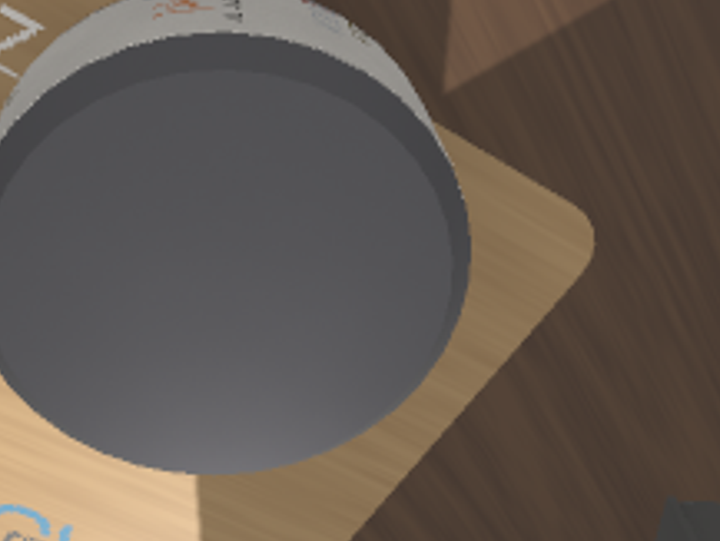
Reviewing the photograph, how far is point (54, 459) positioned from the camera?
24.1cm

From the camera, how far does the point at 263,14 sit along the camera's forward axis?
177 mm

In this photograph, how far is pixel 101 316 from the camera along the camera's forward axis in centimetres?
18.4

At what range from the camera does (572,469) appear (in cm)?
26.3

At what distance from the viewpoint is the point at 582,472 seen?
263 mm

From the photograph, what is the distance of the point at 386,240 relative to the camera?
18.4cm

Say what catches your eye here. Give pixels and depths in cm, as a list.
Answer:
- can (214, 233): 17.9 cm
